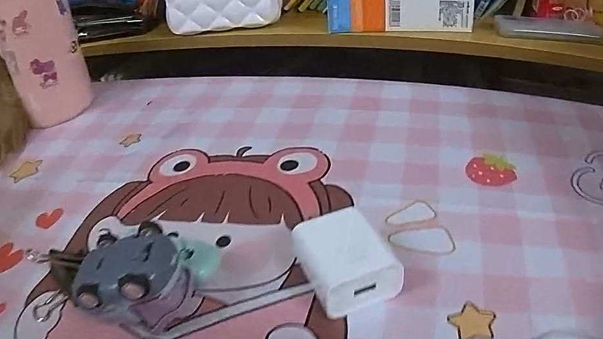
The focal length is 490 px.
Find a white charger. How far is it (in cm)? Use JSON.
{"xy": [351, 268], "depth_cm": 24.2}
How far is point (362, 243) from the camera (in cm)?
25.4
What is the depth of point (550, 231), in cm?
29.2
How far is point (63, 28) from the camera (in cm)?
39.1
